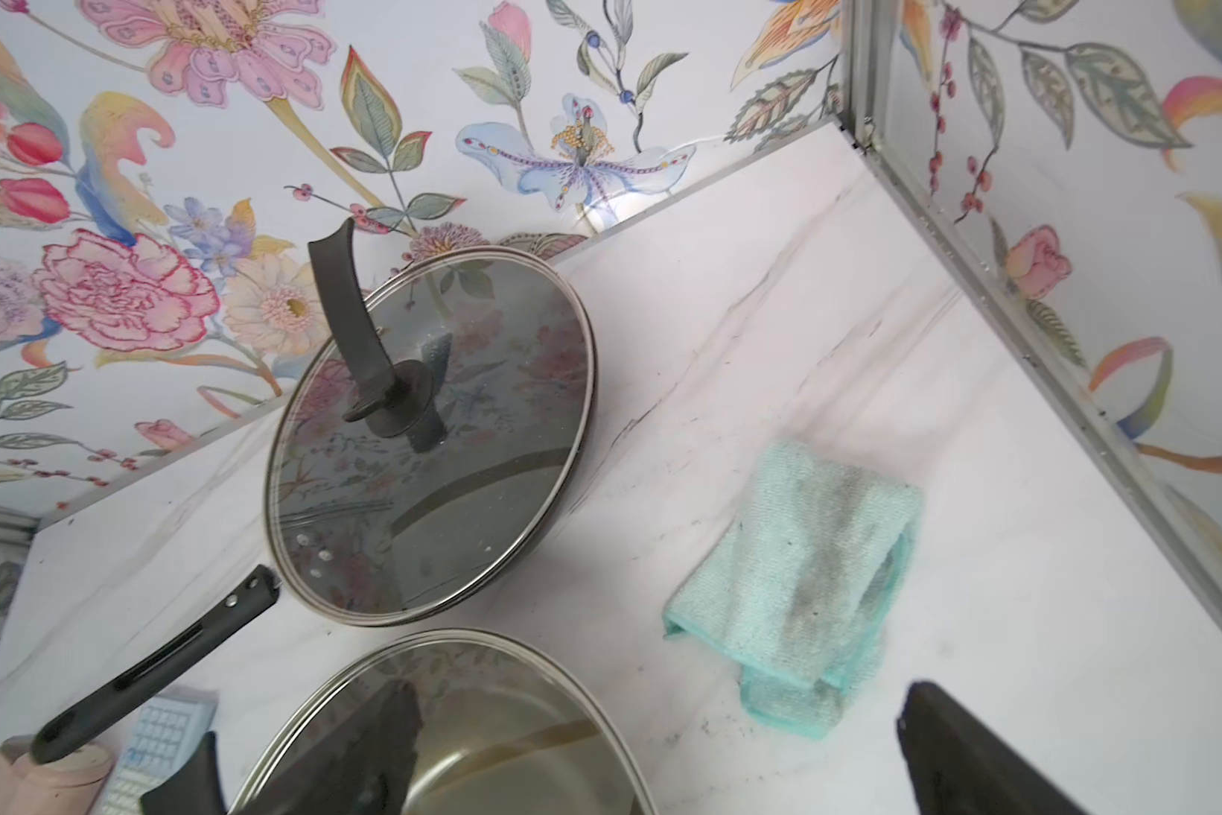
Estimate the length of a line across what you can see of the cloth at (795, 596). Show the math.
Physical size ≈ 15.7 cm
Edge pixels: (739, 683), (876, 473)
Apparent size = √((876 − 739)² + (683 − 473)²) = 251 px
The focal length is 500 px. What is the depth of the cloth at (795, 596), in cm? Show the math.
Distance from the camera = focal length × physical size ÷ apparent size = 500 × 15.7 ÷ 251 = 31.3 cm
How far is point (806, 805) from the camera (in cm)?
30.2
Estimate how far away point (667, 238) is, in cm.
51.7
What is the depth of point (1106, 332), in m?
0.353
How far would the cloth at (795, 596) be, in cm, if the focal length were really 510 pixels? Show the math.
Distance from the camera = focal length × physical size ÷ apparent size = 510 × 15.7 ÷ 251 = 31.9 cm
